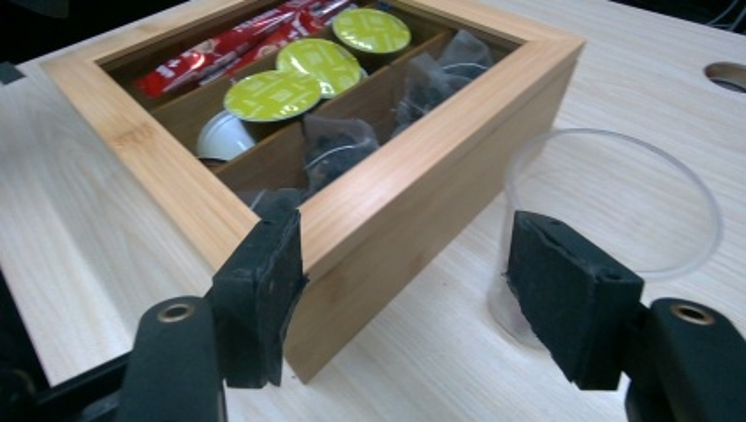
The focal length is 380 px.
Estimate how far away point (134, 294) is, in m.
0.224
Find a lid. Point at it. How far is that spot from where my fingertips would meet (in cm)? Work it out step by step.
Where the fingertips would meet: at (402, 233), depth ≈ 11.2 cm
Lid: at (273, 95), depth ≈ 20.4 cm
Forward = object depth − fingertip depth = 20.4 − 11.2 = 9.2 cm
Right of the fingertips ≈ -6.2 cm
Down from the fingertips ≈ -6.8 cm
Straight-line distance = √(forward² + right² + down²) = √(9.2² + (-6.2)² + (-6.8)²) = 13.0 cm
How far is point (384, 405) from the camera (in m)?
0.182
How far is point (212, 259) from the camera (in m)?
0.129
